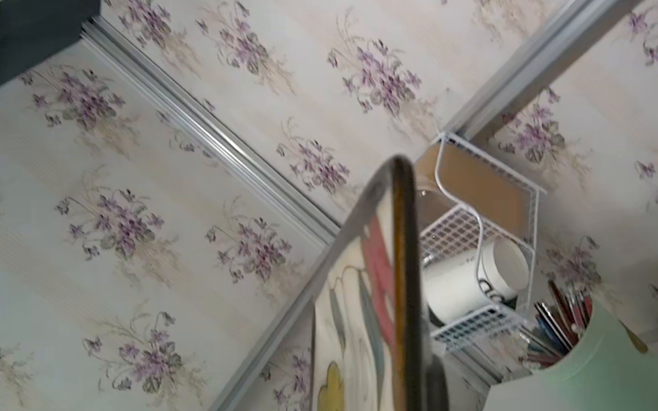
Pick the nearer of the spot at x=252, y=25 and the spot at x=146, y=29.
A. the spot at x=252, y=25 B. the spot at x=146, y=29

A

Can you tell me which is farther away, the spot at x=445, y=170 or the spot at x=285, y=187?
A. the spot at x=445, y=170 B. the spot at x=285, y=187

B

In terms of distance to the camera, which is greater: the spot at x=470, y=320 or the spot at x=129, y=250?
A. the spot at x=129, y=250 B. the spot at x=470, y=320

A

